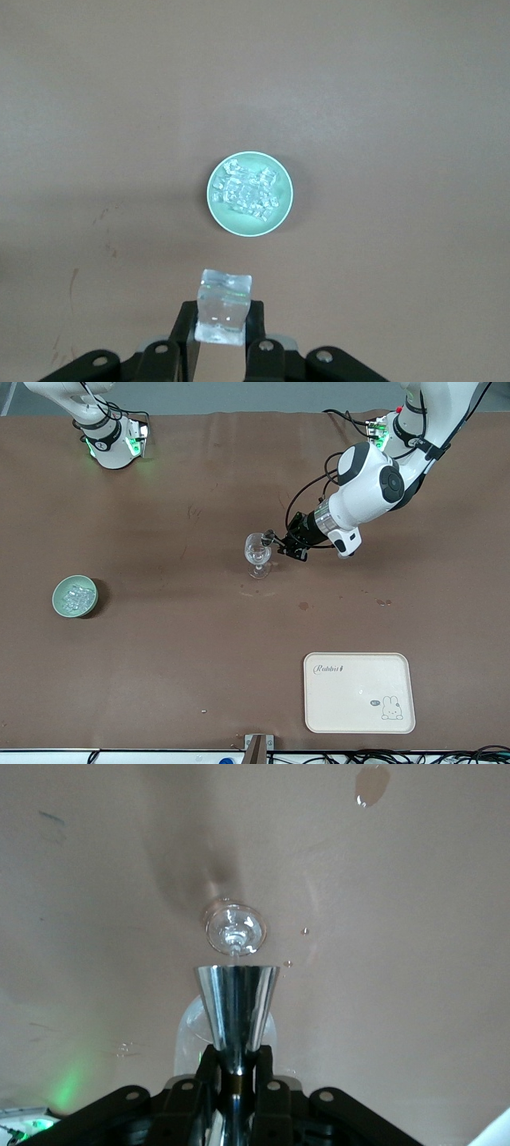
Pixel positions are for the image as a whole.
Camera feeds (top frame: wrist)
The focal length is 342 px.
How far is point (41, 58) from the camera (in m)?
0.55
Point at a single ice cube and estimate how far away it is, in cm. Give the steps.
Location: (222, 307)
Edge pixels: (217, 343), (227, 274)
Apparent size = sqrt((227 - 217)^2 + (343 - 274)^2) = 70 px
Physical size: about 3.2 cm
Depth = focal length * physical size / apparent size = 342 * 3.2 / 70 = 15.6 cm
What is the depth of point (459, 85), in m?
0.56
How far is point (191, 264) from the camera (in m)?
0.60
